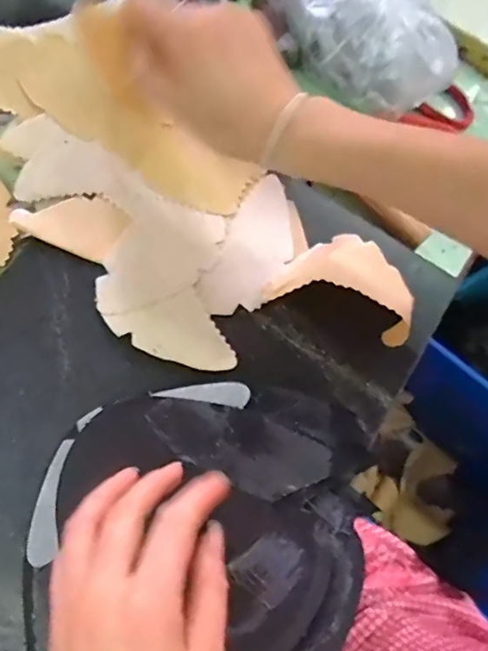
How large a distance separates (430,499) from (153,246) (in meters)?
0.741

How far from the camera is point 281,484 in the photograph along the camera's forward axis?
0.342 meters

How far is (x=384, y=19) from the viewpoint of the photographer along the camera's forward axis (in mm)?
478

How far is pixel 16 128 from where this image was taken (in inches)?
16.35

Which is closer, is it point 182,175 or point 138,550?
point 138,550

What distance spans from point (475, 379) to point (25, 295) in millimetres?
616

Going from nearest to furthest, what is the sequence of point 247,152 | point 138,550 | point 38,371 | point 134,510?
point 138,550 < point 134,510 < point 247,152 < point 38,371

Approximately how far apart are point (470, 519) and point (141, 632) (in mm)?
828

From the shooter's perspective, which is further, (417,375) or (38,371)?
(417,375)

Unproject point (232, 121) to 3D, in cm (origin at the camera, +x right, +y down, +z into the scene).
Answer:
(-0.8, -12.4, 32.7)

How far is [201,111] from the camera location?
0.325 metres

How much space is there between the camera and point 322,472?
34.8 centimetres

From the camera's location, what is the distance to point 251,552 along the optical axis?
319mm

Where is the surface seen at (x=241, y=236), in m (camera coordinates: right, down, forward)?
(-0.002, -0.071, 0.427)

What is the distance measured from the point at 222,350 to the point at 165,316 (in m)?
0.049

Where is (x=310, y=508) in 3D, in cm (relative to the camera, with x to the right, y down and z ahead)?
(4.2, 11.7, 34.0)

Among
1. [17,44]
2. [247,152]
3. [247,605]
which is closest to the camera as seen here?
[247,605]

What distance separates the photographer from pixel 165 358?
0.378 m

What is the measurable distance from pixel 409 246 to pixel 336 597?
280 millimetres

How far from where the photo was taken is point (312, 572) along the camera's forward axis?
314 millimetres

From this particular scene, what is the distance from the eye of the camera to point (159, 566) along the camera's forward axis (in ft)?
0.755

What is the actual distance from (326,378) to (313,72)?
293 millimetres
